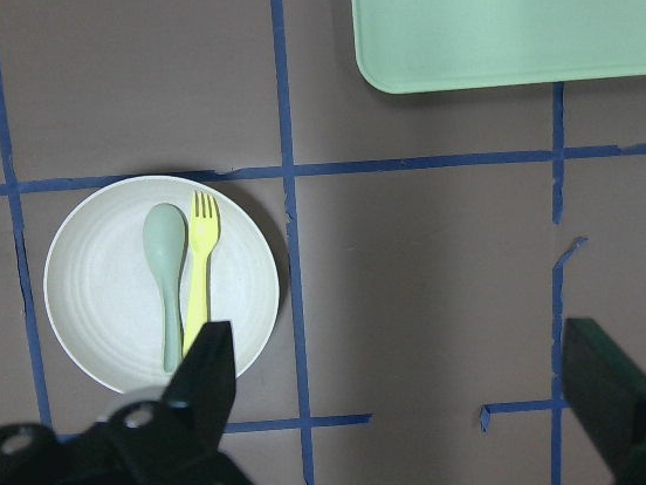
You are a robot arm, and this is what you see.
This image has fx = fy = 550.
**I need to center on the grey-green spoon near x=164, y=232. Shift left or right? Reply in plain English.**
Compared with the jaws, the grey-green spoon is off to the left.

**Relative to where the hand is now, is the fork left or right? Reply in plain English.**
To grasp the fork, the jaws have to slide left.

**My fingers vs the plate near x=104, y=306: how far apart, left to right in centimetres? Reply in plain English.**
Measured sideways from the fingers, the position of the plate near x=104, y=306 is 25cm left.

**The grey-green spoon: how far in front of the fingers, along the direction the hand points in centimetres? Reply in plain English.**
The approach depth from the fingertips to the grey-green spoon is about 32cm.

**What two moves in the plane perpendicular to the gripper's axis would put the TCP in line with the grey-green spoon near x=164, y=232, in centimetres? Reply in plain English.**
The in-plane displacement from the gripper axis to the grey-green spoon near x=164, y=232 amounts to 19cm left and 6cm down.

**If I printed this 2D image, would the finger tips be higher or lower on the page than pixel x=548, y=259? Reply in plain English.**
In the 2D image, the finger tips appear lower than pixel x=548, y=259.

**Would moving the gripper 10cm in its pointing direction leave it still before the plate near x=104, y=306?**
Yes

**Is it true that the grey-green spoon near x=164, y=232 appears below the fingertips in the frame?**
No.

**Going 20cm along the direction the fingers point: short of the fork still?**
Yes

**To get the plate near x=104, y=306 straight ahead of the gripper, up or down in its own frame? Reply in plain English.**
In the end effector's frame, pointing straight at the plate near x=104, y=306 requires the gripper to move down.

